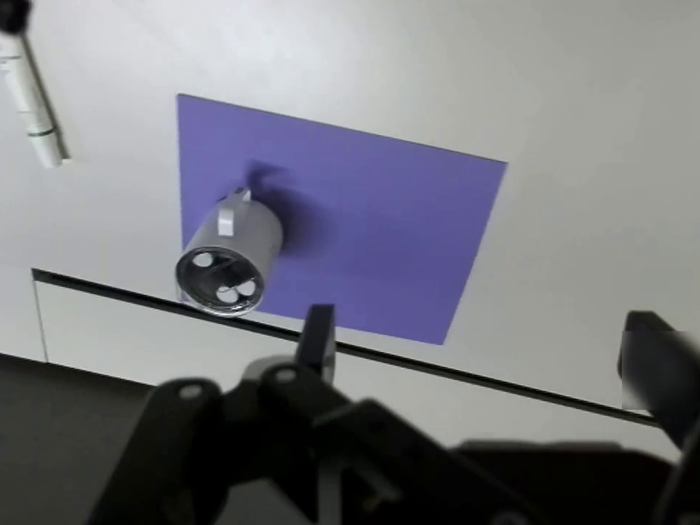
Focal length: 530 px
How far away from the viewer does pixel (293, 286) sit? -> roughly 645mm
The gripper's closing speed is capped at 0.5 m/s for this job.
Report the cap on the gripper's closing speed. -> The gripper's closing speed is capped at 0.5 m/s.
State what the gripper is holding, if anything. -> Nothing, it's empty
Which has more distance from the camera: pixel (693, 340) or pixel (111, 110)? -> pixel (693, 340)
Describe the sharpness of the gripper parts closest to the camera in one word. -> Blurry
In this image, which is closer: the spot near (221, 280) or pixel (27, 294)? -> the spot near (221, 280)
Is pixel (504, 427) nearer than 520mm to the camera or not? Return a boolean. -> false
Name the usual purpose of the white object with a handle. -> Holding drinks
